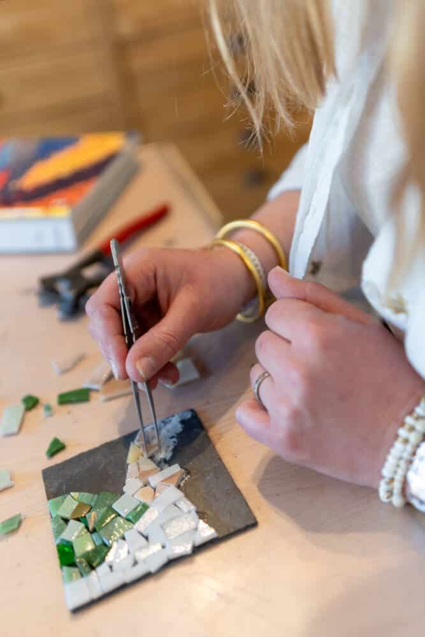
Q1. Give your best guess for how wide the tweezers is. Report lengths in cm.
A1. The tweezers: about 1.1cm.

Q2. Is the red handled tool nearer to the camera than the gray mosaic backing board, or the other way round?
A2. The gray mosaic backing board is closest.

